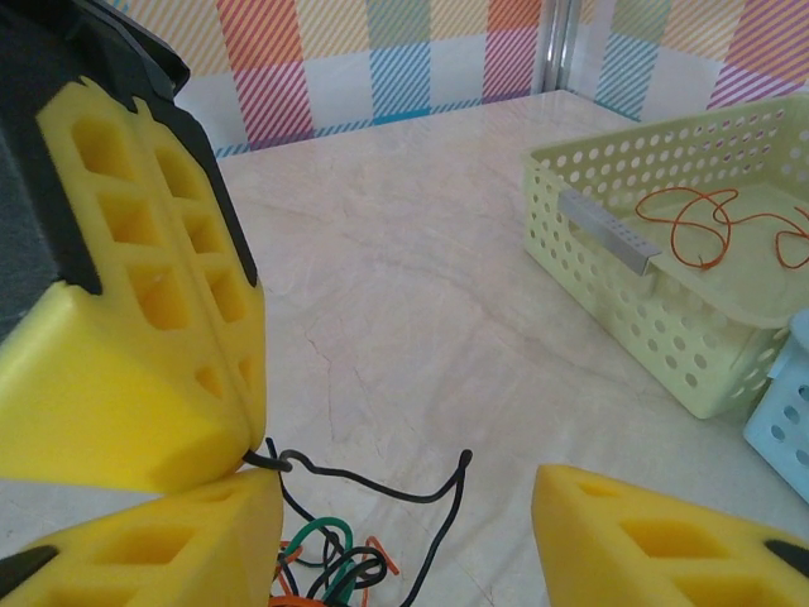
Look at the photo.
[request] The green basket at [705, 329] sideways from the fingers: how far?
[reply] 15.1 cm to the right
[request] The light blue basket at [776, 430] sideways from the fingers: how far?
[reply] 18.3 cm to the right
[request] How far does the arm still need to advance before the fingertips are even with the light blue basket at [776, 430]?
[reply] around 12.2 cm
[request] How much does the wrist need to advance for the fingertips to be even with the green basket at [705, 329]?
[reply] around 14.9 cm
